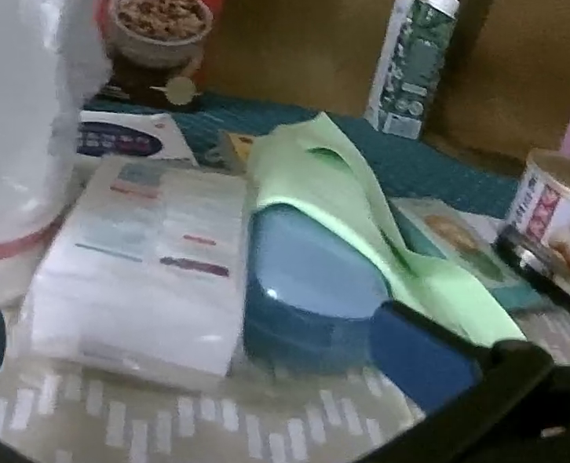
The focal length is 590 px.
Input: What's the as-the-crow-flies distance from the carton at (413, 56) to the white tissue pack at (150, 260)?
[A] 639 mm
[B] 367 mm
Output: [B] 367 mm
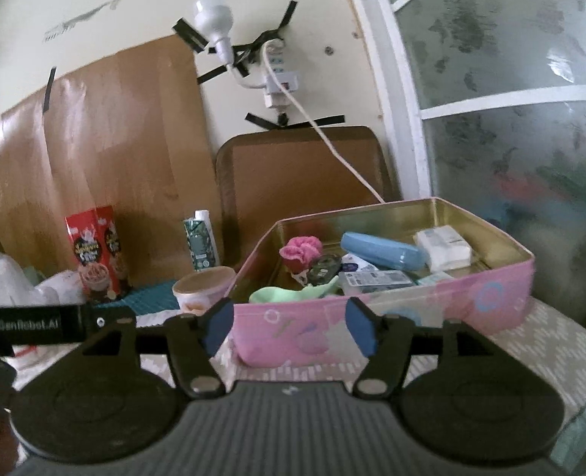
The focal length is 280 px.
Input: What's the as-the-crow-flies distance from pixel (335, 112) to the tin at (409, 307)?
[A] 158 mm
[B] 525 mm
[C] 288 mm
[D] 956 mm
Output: [B] 525 mm
